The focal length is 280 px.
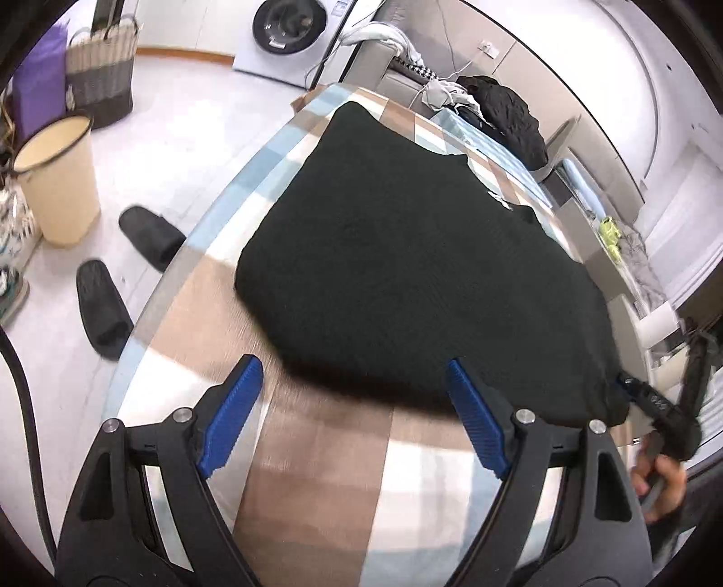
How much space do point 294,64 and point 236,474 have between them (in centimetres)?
237.8

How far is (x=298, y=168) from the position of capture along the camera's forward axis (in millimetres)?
266

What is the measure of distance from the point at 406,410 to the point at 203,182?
1.081 m

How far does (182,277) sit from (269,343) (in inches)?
2.80

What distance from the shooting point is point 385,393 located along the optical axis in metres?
0.161

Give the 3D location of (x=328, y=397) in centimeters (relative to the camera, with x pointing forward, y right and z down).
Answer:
(15.2, -1.4, 6.3)

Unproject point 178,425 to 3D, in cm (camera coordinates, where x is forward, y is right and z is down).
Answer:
(6.4, -5.2, 4.1)

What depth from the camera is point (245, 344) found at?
0.487 ft

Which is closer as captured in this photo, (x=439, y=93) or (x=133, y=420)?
(x=133, y=420)

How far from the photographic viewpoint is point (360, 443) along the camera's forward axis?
0.470ft

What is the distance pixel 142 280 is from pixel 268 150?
63.0cm

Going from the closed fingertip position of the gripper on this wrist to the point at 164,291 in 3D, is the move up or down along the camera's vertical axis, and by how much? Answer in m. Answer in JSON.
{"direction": "up", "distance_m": 0.032}

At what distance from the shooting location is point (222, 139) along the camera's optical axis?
1.102 meters

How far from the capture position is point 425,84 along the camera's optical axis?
5.088 ft

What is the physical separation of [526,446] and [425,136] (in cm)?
57.6

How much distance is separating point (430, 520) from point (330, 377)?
0.119 meters

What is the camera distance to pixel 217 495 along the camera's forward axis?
96 millimetres

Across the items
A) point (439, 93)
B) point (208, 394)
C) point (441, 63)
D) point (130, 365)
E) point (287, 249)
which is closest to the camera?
point (208, 394)

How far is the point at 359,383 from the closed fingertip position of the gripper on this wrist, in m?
0.034

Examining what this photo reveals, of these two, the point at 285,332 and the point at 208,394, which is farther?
the point at 285,332

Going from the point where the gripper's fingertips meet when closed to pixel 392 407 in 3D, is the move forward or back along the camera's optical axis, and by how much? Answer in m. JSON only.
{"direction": "forward", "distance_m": 0.034}

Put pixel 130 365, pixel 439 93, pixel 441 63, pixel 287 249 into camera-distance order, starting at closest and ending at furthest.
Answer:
1. pixel 130 365
2. pixel 287 249
3. pixel 439 93
4. pixel 441 63

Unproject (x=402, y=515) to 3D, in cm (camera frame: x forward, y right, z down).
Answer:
(12.4, 2.9, 13.6)

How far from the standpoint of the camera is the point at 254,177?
0.234m

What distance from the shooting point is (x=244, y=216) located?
20.4cm

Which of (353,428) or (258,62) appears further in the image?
(258,62)

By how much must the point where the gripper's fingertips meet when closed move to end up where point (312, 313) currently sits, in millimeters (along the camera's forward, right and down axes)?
(28, -24, -20)
